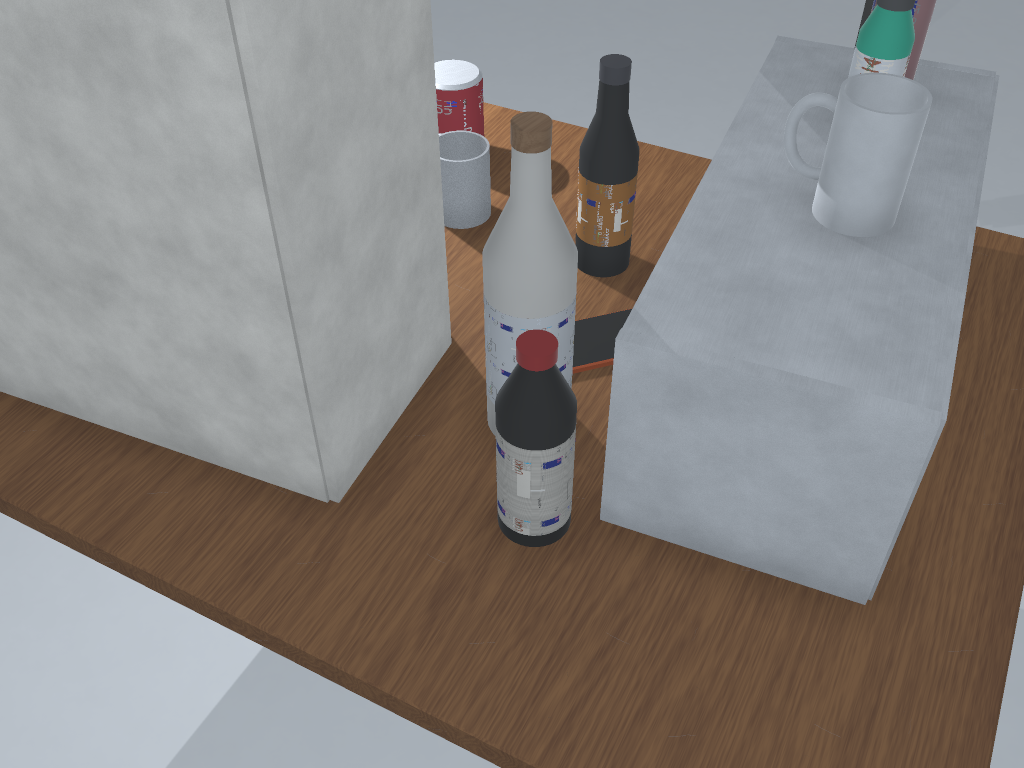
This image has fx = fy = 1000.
Q1. Using depth, how far is the spot at pixel [120, 489] from the mug seen at [465, 178]? Answer in a sentence.
A1. From the spot at pixel [120, 489] to the mug seen at [465, 178] it is 48.9cm.

Q2. Using depth, how far is the spot at pixel [941, 562] from the bottle seen at [608, 176]? Answer in a sentence.
A2. From the spot at pixel [941, 562] to the bottle seen at [608, 176] it is 46.8cm.

Q3. Using depth, how far is the spot at pixel [602, 3] from the spot at pixel [852, 317]? Answer in a sentence.
A3. From the spot at pixel [602, 3] to the spot at pixel [852, 317] it is 342.2cm.

Q4. Using depth, how far is the spot at pixel [498, 315] from the spot at pixel [122, 104]? Answer in a sentence.
A4. From the spot at pixel [498, 315] to the spot at pixel [122, 104] it is 31.3cm.

Q5. Which has more distance from the camera: the bottle seen at [608, 176] or the spot at pixel [602, 3]? Answer in a sentence.
A5. Ranking the spot at pixel [602, 3] and the bottle seen at [608, 176] by depth, the farther comes out as the spot at pixel [602, 3].

